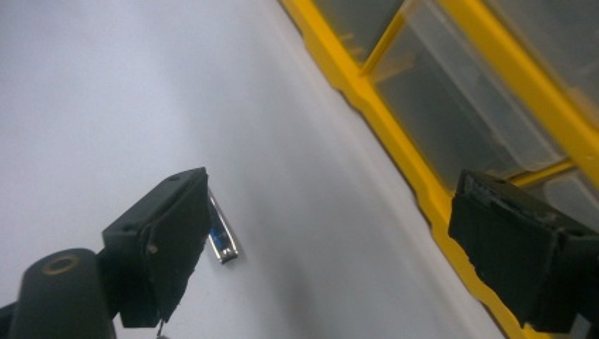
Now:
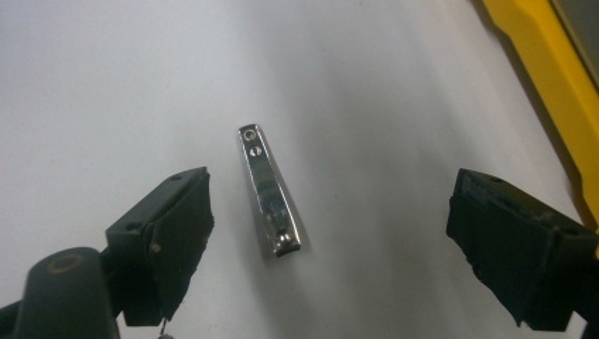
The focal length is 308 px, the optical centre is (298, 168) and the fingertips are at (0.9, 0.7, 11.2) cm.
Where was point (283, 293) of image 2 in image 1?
[228, 292]
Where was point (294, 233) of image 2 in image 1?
[233, 247]
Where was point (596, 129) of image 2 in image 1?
[413, 161]
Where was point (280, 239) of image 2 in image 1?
[223, 252]
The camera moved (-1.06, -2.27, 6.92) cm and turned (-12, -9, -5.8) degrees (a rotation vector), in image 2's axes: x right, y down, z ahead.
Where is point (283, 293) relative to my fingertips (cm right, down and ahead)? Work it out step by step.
In image 1: (228, 292)
Lens distortion: small
Corrected for the turn = (228, 292) rotated by (12, 9, 5.8) degrees = (272, 215)
Shift in y = 215 − 293 = -78 px
Pixels from centre = 215 − 168 = 47 px
Depth = (focal length × move down − pixels from centre × move ahead) ÷ shift = (308 × (-2.27) − 47 × 6.92) ÷ (-78) = (-699.16 − 325.24) ÷ (-78) = -1024.4 ÷ (-78) = 13.1 cm
Right of the camera = (x − centre x) × depth ÷ focal length = (283 − 298) × 13.1 ÷ 308 = -0.6 cm
Down from the camera = (y − centre y) × depth ÷ focal length = (293 − 168) × 13.1 ÷ 308 = 5.3 cm
Offset = (right, down, depth) − fingertips = (-0.6, 5.3, 13.1) − (0.9, 0.7, 11.2) = (-1.5, 4.6, 1.9) cm
Between the fingers? no
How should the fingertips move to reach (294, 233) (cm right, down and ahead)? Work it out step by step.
In image 1: (233, 247)
Lens distortion: small
Corrected for the turn = (233, 247) rotated by (12, 9, 5.8) degrees = (279, 176)
Shift in y = 176 − 233 = -57 px
Pixels from centre = 176 − 168 = 8 px
Depth = (focal length × move down − pixels from centre × move ahead) ÷ shift = (308 × (-2.27) − 8 × 6.92) ÷ (-57) = (-699.16 − 55.36) ÷ (-57) = -754.52 ÷ (-57) = 13.2 cm
Right of the camera = (x − centre x) × depth ÷ focal length = (294 − 298) × 13.2 ÷ 308 = -0.2 cm
Down from the camera = (y − centre y) × depth ÷ focal length = (233 − 168) × 13.2 ÷ 308 = 2.8 cm
Offset = (right, down, depth) − fingertips = (-0.2, 2.8, 13.2) − (0.9, 0.7, 11.2) = (-1.1, 2.1, 2.0) cm
Between the fingers? no
